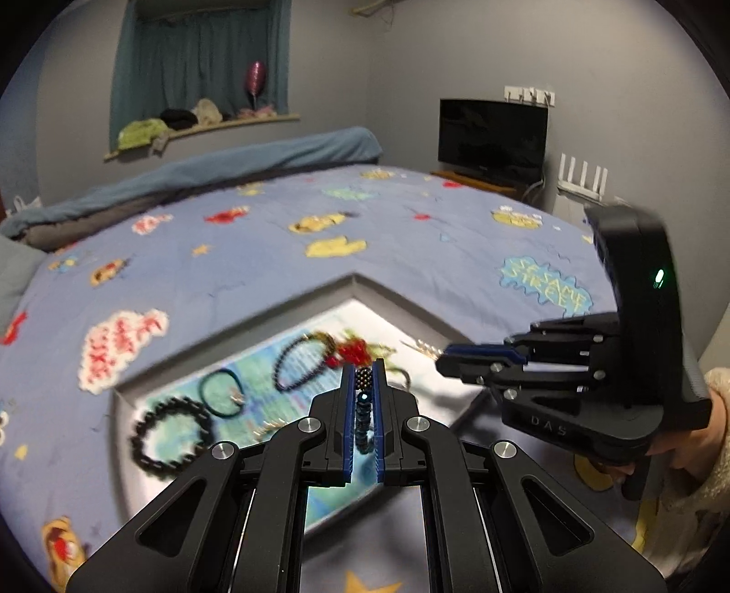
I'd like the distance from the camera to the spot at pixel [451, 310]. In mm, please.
307 mm from the camera.
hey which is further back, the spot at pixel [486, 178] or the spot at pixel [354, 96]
The farther one is the spot at pixel [354, 96].
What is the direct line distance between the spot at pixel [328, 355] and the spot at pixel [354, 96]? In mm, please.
2614 mm or so.
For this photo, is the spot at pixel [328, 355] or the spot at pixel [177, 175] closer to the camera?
The nearer one is the spot at pixel [328, 355].
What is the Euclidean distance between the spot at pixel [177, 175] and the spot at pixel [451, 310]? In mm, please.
Around 1060 mm, point to point.
